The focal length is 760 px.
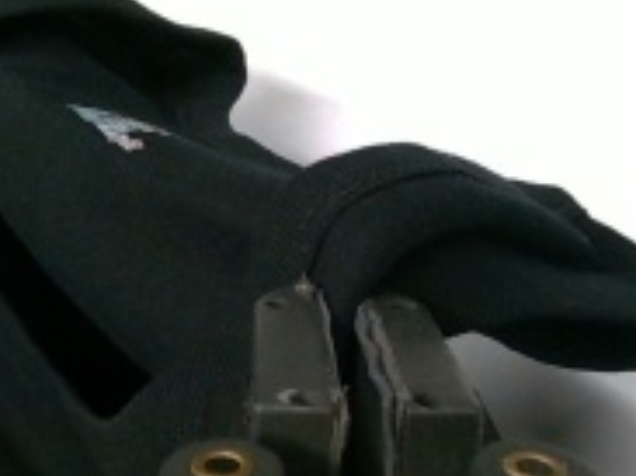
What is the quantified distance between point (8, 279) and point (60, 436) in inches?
2.60

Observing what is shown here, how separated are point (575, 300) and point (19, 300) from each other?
0.14 meters

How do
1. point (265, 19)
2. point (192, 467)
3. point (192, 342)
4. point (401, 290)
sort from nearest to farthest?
point (192, 467), point (401, 290), point (192, 342), point (265, 19)

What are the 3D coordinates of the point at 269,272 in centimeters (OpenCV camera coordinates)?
(-0.8, 0.6, 12.5)

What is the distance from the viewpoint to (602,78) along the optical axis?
0.25m

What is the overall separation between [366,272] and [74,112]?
107mm

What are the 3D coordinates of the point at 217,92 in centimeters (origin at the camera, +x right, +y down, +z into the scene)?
(-3.2, -4.6, 24.1)

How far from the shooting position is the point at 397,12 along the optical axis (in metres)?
0.30

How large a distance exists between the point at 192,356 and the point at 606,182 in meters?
0.14

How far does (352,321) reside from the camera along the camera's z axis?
10.3cm

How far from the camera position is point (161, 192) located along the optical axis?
0.16 m

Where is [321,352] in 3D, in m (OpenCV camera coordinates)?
(0.000, 0.013, 0.087)

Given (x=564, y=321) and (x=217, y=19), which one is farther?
(x=217, y=19)

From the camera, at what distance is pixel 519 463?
0.227 ft

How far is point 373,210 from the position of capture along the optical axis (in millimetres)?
111

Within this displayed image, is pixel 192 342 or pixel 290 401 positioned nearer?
pixel 290 401

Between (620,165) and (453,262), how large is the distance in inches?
4.94

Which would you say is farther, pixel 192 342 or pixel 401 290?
pixel 192 342

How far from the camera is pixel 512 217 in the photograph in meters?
0.12

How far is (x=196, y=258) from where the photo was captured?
0.498 ft

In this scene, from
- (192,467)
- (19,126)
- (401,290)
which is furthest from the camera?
(19,126)

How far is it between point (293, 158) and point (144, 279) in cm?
12.2

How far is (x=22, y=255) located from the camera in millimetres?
191
